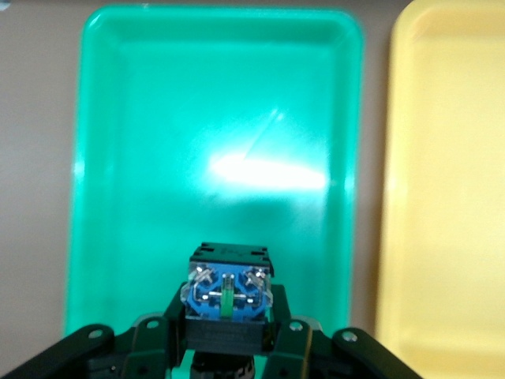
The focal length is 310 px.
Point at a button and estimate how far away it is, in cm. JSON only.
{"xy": [228, 303], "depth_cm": 12.5}
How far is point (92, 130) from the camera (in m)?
0.280
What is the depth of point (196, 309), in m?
0.126
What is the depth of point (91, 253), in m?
0.286
